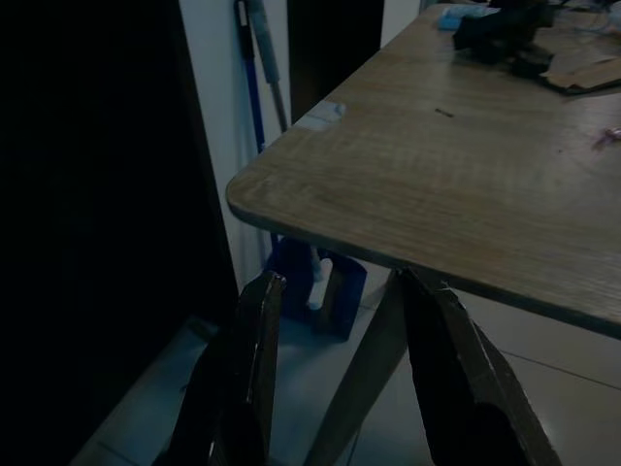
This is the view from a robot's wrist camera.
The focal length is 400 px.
Depth reading at point 317,361, in centimeters? No need to be exact.
Answer:
102
From the camera's point of view, is point 480,86 or point 418,220 farther away?
Answer:
point 480,86
How much distance lies between point 418,220 and point 317,361, point to point, in centimeters? No need to be exact.
Answer:
86
what's the real distance point 480,86 to point 506,85
[centimeters] No need to be exact.
Answer:
3
